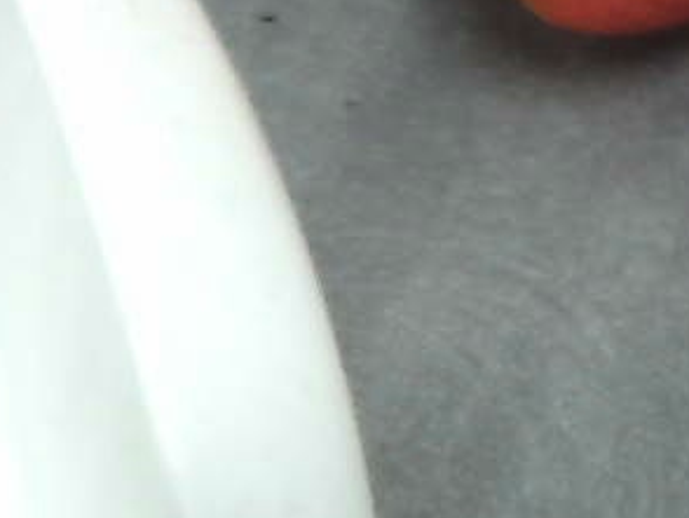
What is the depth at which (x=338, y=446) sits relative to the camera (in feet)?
0.26

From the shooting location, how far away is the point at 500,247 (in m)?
0.27

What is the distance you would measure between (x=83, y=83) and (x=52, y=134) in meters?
0.11

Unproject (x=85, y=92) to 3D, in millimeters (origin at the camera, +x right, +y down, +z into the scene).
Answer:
(-18, -12, 76)

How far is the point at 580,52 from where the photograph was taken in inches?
11.01

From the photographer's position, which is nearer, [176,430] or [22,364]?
[176,430]

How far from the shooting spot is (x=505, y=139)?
0.28 m

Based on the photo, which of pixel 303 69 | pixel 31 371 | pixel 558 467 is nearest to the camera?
pixel 31 371

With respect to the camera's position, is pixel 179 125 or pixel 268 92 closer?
pixel 179 125

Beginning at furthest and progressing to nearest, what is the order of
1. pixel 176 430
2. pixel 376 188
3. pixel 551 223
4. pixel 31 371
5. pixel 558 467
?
pixel 376 188
pixel 551 223
pixel 558 467
pixel 31 371
pixel 176 430

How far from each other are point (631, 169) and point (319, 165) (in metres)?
0.09

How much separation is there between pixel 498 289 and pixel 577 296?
0.065 feet

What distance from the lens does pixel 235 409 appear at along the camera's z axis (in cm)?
7.4

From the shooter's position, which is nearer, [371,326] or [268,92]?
[371,326]

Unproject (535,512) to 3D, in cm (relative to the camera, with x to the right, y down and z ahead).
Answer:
(4.4, 5.8, 24.1)

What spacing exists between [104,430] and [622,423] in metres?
0.12

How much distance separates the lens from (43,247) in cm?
19.1

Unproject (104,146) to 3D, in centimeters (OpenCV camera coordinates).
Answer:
(-1.7, -0.8, 7.4)

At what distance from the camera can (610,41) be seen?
27.7cm

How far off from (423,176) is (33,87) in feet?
0.42

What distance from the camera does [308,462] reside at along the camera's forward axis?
0.08m

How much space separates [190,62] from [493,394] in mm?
185

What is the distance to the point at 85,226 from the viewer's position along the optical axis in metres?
0.18
